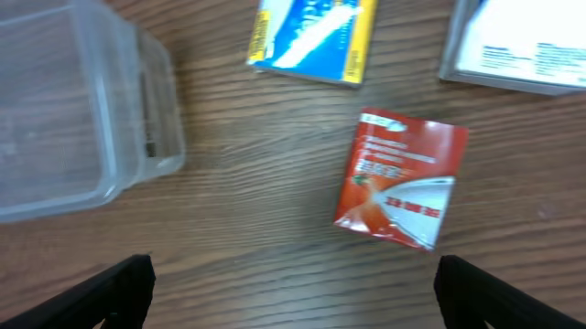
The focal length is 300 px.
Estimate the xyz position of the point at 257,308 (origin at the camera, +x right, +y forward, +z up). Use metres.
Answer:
(-0.028, 0.254, -0.125)

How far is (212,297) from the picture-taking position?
26.0 cm

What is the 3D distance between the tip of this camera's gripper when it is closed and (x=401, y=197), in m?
0.130

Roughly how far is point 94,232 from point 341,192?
0.760 ft

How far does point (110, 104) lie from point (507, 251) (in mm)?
283

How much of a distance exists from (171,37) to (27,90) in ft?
0.498

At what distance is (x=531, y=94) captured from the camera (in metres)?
0.209

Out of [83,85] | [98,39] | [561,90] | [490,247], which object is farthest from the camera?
[83,85]

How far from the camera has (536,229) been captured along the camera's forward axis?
0.215 meters

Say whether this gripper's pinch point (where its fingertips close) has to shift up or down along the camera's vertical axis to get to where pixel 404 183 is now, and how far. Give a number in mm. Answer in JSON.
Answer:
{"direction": "up", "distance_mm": 21}

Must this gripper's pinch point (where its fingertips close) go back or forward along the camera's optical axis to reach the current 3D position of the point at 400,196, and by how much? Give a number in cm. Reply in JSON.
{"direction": "forward", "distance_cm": 10.6}

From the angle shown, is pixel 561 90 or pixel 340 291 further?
pixel 340 291

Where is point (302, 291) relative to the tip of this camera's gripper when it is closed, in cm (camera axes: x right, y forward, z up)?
(1.0, 15.2, -7.2)

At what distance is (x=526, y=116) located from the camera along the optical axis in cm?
21.1

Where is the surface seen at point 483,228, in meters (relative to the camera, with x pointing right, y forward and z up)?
(0.145, 0.221, -0.049)

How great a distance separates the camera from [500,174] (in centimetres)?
21.6

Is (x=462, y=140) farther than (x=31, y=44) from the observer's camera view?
No

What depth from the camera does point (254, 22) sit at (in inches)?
9.34

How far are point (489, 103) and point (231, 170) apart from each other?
0.203m

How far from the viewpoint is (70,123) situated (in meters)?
0.270

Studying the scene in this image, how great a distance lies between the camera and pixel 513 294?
6.6cm

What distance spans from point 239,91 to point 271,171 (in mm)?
70

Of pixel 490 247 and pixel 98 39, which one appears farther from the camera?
pixel 490 247

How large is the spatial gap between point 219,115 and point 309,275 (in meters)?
0.153

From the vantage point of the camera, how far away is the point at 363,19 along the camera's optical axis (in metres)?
0.196

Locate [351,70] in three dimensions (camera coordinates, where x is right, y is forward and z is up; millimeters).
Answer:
(41, 201, 63)

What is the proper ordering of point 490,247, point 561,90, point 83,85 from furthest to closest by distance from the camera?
point 83,85
point 490,247
point 561,90
